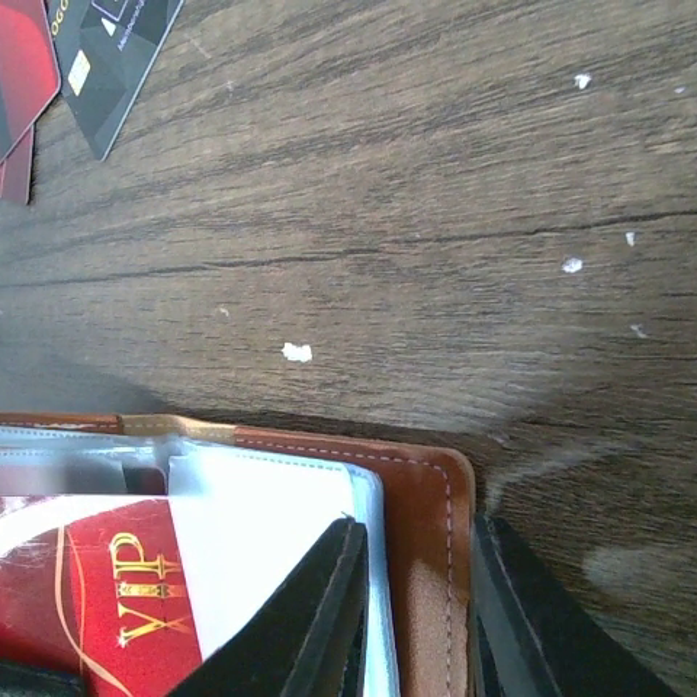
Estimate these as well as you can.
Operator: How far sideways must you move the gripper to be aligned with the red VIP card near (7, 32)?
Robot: 13.7 centimeters to the left
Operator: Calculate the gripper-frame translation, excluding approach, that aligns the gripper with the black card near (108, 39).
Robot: 8.6 centimeters to the left, 8.3 centimeters up
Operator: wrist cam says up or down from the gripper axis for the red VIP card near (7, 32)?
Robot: up
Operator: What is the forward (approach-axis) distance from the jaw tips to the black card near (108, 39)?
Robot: 10.2 centimeters
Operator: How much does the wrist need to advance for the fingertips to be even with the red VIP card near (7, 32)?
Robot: 14.0 centimeters
